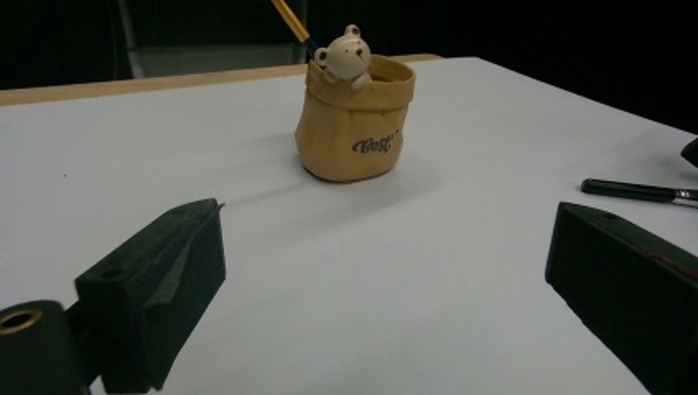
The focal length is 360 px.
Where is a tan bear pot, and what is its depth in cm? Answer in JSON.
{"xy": [353, 119], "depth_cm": 23.8}
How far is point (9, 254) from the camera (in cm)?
18.0
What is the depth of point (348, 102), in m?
0.231
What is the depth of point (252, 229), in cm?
21.7
